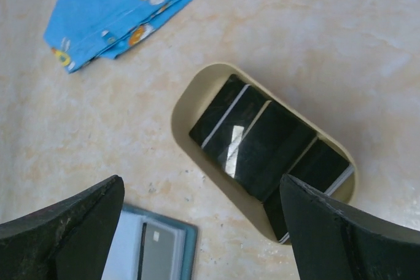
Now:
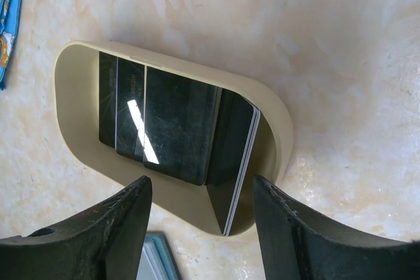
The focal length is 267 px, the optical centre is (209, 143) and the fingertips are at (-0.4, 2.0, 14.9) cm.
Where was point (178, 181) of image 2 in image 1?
[243, 191]
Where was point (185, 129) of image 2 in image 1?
[273, 156]
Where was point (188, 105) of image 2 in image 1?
[285, 140]
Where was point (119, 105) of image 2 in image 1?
[227, 118]
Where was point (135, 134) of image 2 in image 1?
[228, 143]
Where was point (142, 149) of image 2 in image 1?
[227, 156]
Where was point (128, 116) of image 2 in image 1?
[229, 128]
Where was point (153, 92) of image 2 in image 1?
[263, 121]
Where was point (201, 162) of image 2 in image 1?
[272, 184]
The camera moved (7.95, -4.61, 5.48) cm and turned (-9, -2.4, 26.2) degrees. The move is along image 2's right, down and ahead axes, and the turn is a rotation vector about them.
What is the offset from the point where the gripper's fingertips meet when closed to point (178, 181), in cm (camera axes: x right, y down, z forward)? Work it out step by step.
Same point in image 1: (243, 191)
Lens distortion: small
Corrected for the turn = (243, 191) rotated by (9, 2.4, -26.2) degrees = (262, 128)
Shift in x = 262 - 178 = 84 px
Pixels from centre = 262 - 209 = 53 px
Depth = (focal length * move right - pixels from centre * move ahead) / shift = (267 * 7.95 - 53 * 5.48) / 84 = (2122.65 - 290.44) / 84 = 1832.21 / 84 = 21.8 cm
Right of the camera = (x - centre x) * depth / focal length = (178 - 209) * 21.8 / 267 = -2.5 cm
Down from the camera = (y - centre y) * depth / focal length = (181 - 143) * 21.8 / 267 = 3.1 cm
From the fingertips = (right, down, depth) - fingertips = (-2.5, 3.1, 21.8) - (-0.4, 2.0, 14.9) = (-2.1, 1.1, 6.9) cm
Is that point where the fingertips would close? no
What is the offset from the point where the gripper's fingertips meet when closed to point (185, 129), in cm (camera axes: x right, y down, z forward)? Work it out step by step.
Same point in image 1: (273, 156)
Lens distortion: small
Corrected for the turn = (273, 156) rotated by (9, 2.4, -26.2) degrees = (275, 82)
Shift in x = 275 - 185 = 90 px
Pixels from centre = 275 - 209 = 66 px
Depth = (focal length * move right - pixels from centre * move ahead) / shift = (267 * 7.95 - 66 * 5.48) / 90 = (2122.65 - 361.68) / 90 = 1760.97 / 90 = 19.6 cm
Right of the camera = (x - centre x) * depth / focal length = (185 - 209) * 19.6 / 267 = -1.8 cm
Down from the camera = (y - centre y) * depth / focal length = (129 - 143) * 19.6 / 267 = -1.0 cm
From the fingertips = (right, down, depth) - fingertips = (-1.8, -1.0, 19.6) - (-0.4, 2.0, 14.9) = (-1.4, -3.0, 4.7) cm
Is that point where the fingertips would close? no
